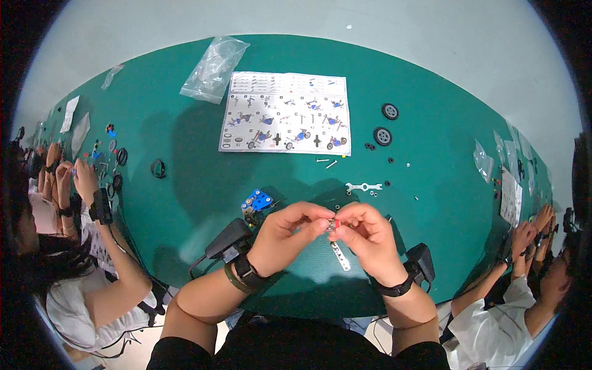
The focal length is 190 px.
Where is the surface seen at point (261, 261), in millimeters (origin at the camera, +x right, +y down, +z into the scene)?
(-45, 101, 219)

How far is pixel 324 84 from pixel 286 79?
7.7cm

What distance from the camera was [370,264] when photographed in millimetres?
218

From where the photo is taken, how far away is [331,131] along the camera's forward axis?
0.326 meters

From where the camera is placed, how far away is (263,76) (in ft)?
1.083

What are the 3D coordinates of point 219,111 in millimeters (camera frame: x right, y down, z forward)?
(-148, -132, 321)

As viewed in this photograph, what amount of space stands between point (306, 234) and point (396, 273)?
14.4 cm

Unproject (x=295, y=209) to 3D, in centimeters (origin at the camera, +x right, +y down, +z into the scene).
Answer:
(-0.3, 3.5, 22.7)

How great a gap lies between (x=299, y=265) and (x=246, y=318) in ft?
0.730

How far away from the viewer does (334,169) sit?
0.317 metres

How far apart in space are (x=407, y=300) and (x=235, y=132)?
1.342 feet

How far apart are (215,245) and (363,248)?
19.6cm

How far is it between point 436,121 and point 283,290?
1.592ft

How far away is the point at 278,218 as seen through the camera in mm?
224

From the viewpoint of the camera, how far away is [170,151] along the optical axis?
1.005 feet

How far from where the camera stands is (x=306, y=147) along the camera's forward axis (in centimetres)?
31.7

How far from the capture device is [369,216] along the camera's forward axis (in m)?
0.229

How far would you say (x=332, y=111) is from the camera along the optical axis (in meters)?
0.331
